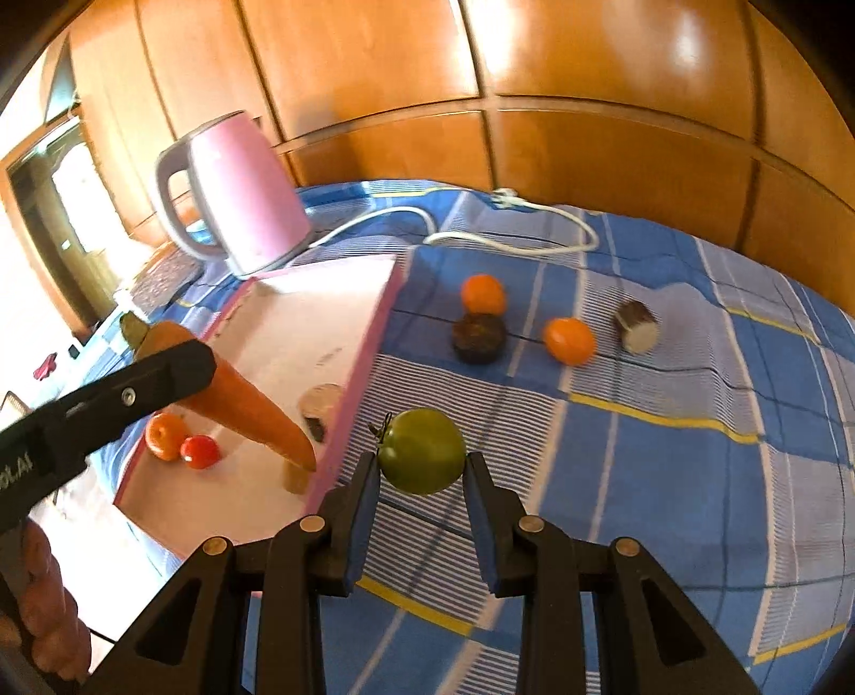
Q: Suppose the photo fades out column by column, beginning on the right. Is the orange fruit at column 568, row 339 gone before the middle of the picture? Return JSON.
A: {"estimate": "yes"}
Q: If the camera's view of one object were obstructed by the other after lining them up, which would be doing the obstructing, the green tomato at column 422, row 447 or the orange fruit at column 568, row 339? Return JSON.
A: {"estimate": "the green tomato"}
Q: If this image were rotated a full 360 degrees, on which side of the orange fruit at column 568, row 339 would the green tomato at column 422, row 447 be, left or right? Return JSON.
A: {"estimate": "left"}
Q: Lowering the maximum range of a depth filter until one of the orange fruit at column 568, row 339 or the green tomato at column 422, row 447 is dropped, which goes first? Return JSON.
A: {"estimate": "the orange fruit"}
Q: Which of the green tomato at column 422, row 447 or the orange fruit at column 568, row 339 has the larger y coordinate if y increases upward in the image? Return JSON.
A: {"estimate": "the orange fruit"}
